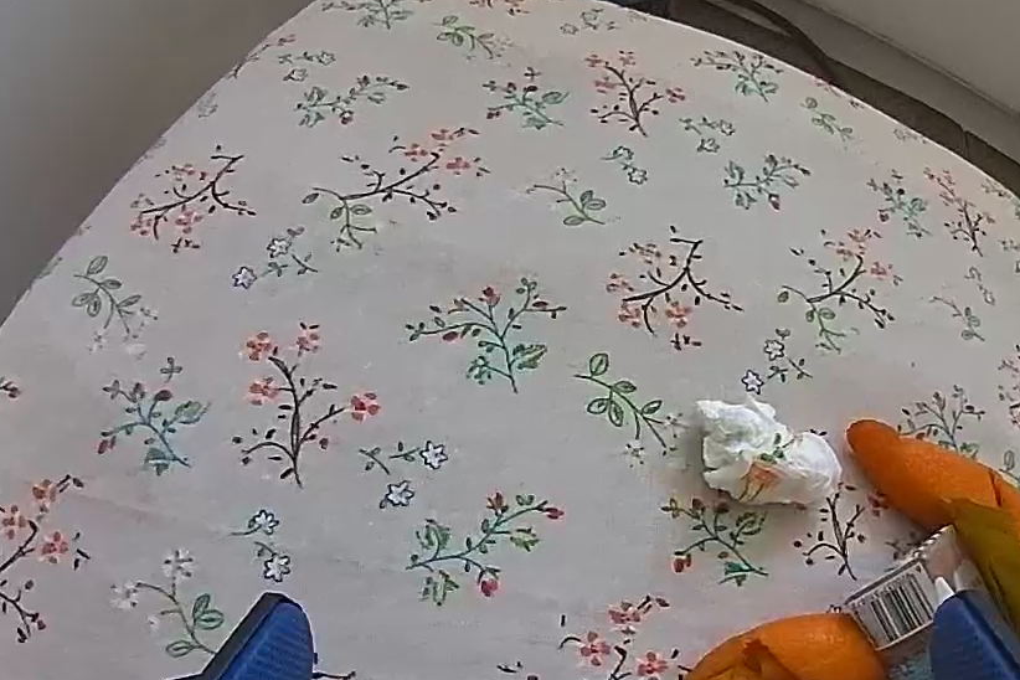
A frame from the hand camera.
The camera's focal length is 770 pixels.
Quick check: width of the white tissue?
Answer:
3.5 cm.
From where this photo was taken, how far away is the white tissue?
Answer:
25.1 cm.
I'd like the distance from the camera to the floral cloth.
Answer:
26.5 cm.
